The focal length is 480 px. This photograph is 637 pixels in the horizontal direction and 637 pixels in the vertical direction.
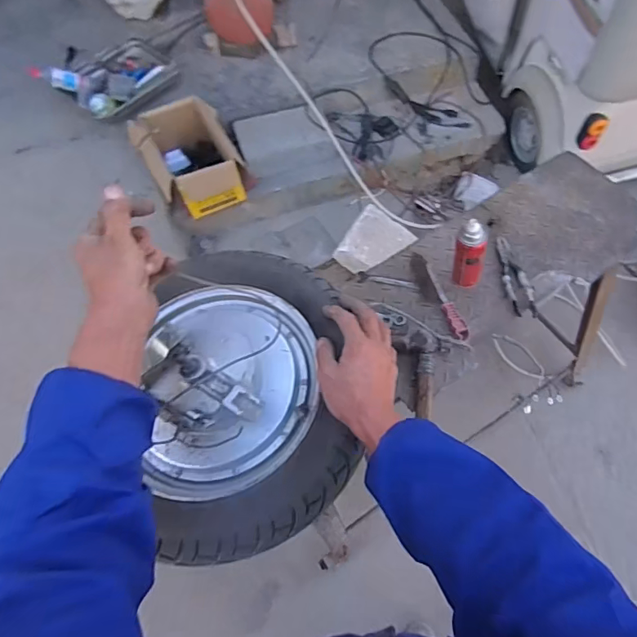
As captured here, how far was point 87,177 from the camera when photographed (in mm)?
1971

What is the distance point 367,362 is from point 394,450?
0.11m

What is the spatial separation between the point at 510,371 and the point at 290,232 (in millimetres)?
986

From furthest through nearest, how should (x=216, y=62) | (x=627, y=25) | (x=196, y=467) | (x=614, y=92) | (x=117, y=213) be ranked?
(x=216, y=62) → (x=614, y=92) → (x=627, y=25) → (x=196, y=467) → (x=117, y=213)

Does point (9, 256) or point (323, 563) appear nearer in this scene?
point (323, 563)

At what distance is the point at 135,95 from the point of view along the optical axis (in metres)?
1.86

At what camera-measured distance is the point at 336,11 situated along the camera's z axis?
2.17 meters

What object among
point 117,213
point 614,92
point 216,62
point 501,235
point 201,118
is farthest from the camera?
point 216,62

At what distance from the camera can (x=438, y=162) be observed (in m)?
1.99

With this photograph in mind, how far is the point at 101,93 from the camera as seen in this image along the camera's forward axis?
1.85 meters

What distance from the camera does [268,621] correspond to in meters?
1.45

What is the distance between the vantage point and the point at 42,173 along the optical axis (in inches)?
75.77

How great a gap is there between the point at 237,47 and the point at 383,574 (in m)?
1.98

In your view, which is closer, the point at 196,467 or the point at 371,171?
the point at 196,467

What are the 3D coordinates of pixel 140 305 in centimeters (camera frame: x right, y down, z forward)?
(-17.1, -1.2, 52.0)

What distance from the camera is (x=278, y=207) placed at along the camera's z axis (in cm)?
191.7

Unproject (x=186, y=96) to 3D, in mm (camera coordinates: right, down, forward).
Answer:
(-449, -800, 1841)

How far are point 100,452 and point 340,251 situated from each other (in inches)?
52.19

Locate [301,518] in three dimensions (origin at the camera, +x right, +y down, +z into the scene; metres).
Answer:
(-0.012, 0.226, 0.551)

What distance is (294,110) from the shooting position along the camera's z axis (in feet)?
6.21

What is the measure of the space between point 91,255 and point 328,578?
1.26 m

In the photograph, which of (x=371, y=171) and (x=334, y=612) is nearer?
(x=334, y=612)

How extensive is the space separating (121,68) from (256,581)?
191.6 centimetres
